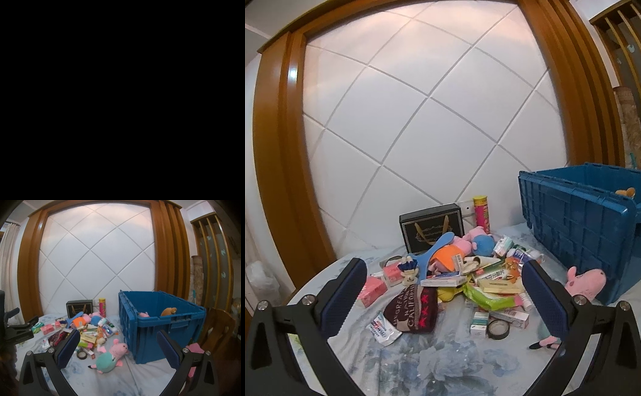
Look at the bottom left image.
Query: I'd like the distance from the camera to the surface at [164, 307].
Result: Estimated at 73.9cm.
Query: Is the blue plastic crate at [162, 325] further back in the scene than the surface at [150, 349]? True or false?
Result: False
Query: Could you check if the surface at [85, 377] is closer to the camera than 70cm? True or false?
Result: True
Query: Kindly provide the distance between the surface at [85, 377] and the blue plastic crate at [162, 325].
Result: Roughly 41.7cm in a straight line.
